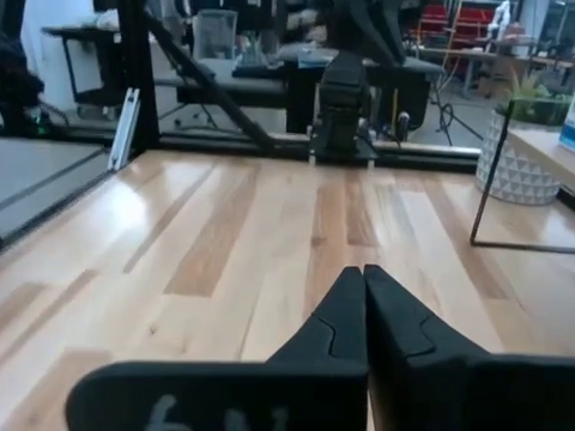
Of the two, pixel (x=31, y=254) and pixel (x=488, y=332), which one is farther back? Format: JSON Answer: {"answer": "pixel (x=31, y=254)"}
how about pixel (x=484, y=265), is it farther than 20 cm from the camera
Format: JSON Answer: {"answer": true}
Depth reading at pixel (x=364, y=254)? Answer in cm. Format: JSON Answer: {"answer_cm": 44.1}
